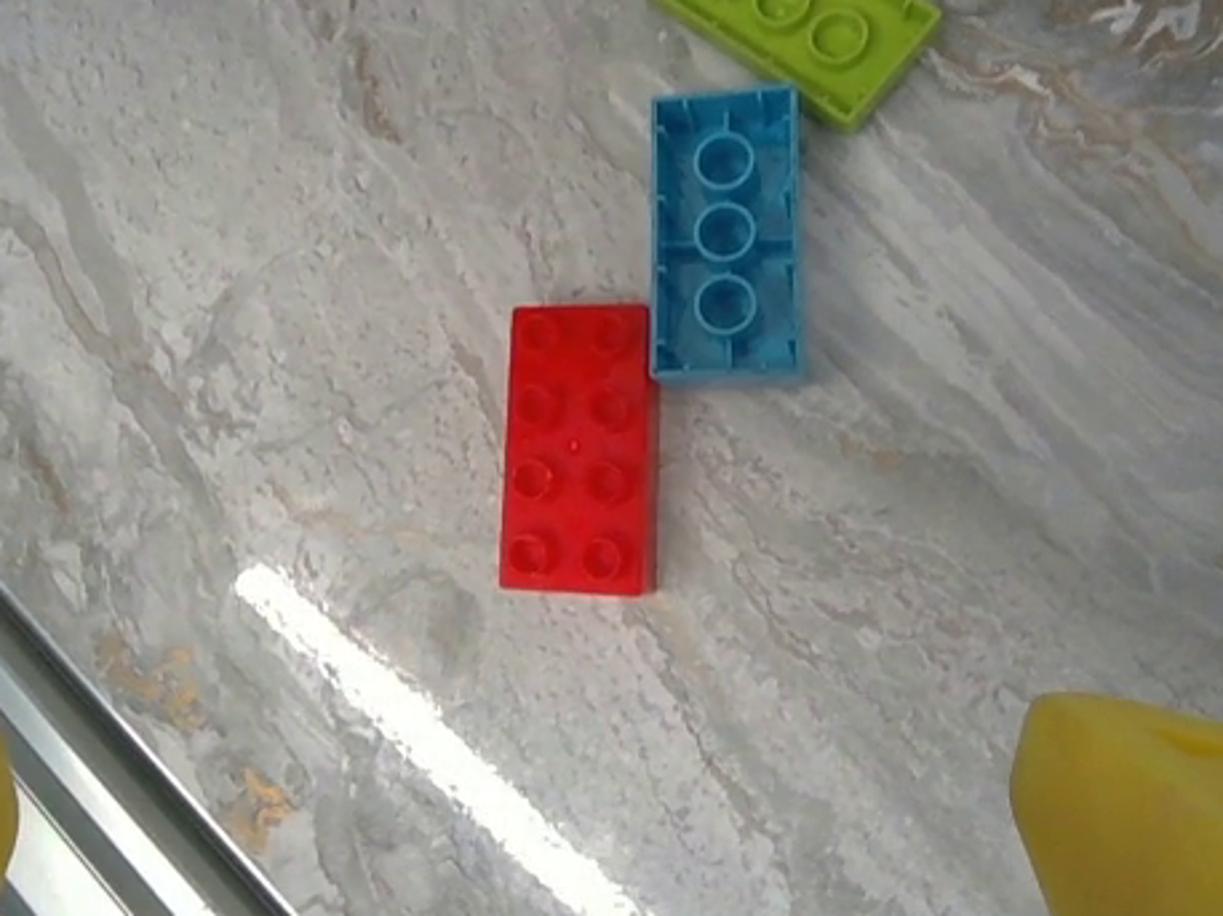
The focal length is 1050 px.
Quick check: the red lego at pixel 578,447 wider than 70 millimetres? No
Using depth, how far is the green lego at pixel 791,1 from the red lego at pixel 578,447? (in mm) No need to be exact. 116
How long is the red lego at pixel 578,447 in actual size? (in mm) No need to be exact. 63
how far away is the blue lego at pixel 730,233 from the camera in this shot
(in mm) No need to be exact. 231
